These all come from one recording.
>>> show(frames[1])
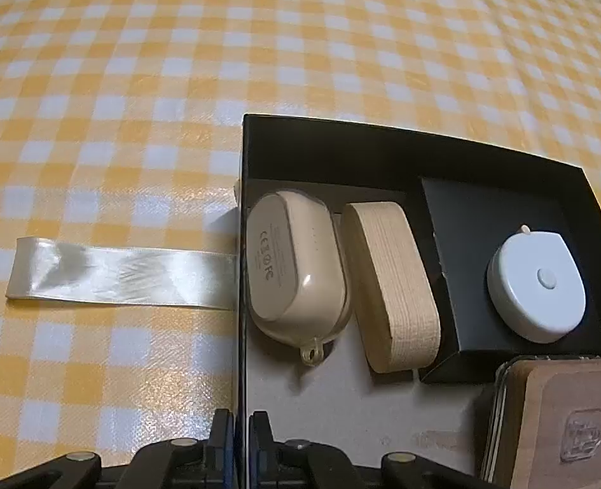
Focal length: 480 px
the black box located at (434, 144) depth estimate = 23.1 cm
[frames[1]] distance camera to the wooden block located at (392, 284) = 20.8 cm
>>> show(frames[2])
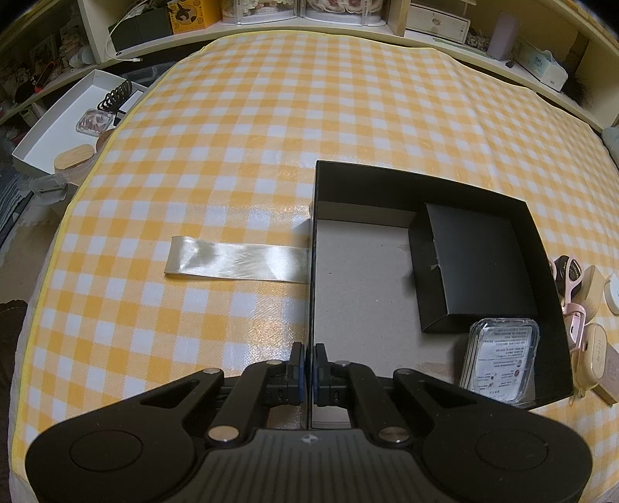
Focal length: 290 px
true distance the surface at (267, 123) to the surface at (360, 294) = 22.1 cm
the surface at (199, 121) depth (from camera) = 29.1 cm
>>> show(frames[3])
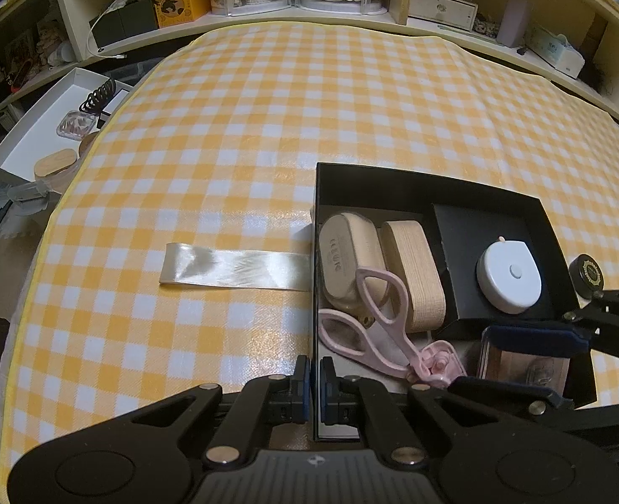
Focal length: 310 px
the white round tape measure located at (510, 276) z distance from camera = 18.2 cm
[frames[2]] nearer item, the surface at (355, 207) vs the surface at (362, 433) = the surface at (362, 433)
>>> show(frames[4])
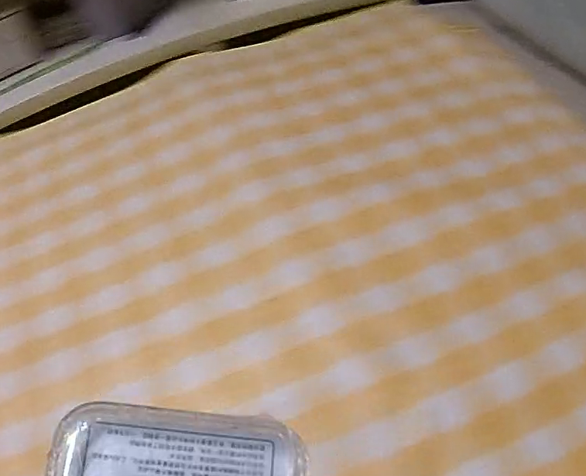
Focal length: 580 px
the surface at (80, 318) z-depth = 35.0 cm
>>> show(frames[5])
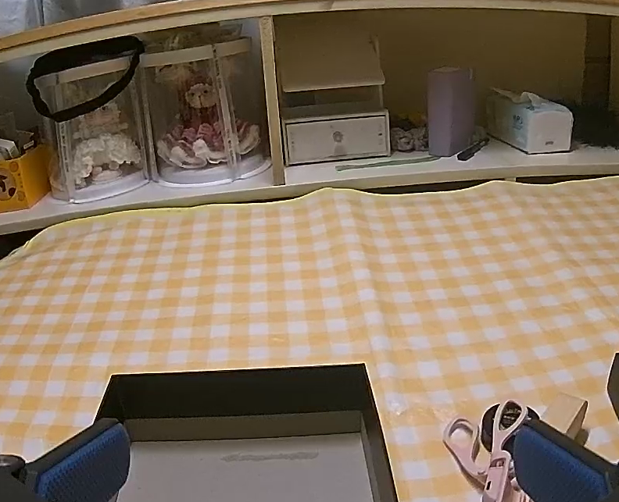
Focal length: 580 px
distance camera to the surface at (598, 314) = 56.9 cm
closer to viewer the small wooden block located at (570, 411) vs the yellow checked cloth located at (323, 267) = the small wooden block
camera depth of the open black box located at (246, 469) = 42.1 cm
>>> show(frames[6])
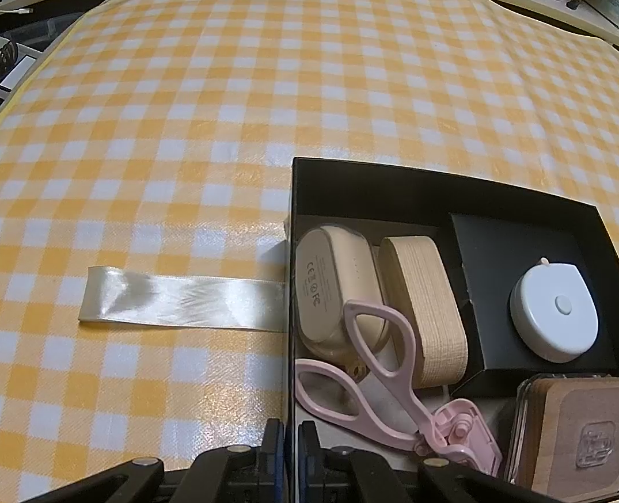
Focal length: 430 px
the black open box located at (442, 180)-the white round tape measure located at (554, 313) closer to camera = the white round tape measure
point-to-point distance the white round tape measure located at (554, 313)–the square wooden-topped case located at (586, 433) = 6.3 cm
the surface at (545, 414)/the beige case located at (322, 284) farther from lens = the beige case located at (322, 284)
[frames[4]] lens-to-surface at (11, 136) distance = 51.5 cm
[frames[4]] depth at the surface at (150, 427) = 13.2 cm
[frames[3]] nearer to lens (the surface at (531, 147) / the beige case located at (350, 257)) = the beige case located at (350, 257)
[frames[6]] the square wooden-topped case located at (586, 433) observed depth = 16.5 cm
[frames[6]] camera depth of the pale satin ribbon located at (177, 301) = 23.2 cm
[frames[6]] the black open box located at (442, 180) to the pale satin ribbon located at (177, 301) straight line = 16.2 cm
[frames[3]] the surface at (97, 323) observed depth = 20.5 cm
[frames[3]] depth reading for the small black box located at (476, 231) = 22.2 cm
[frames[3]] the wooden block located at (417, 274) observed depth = 20.2 cm
